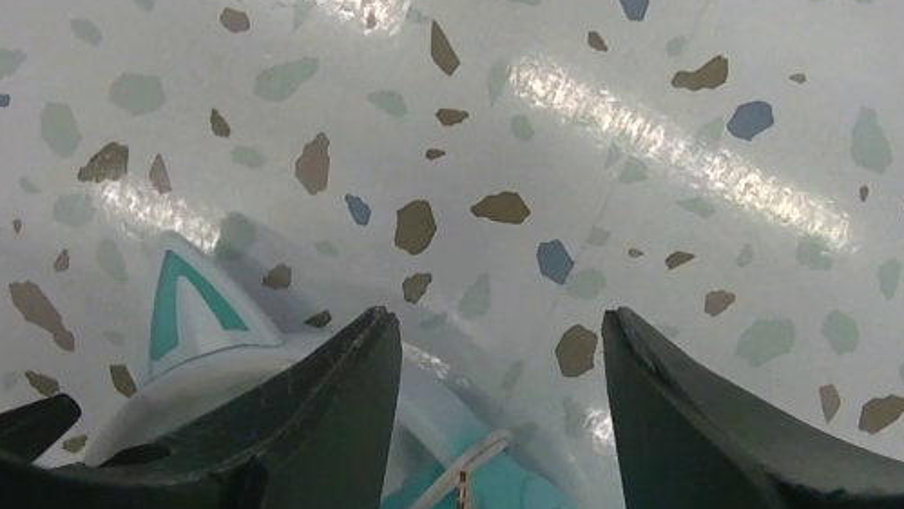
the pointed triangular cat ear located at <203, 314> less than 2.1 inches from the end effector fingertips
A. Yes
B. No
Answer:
B.
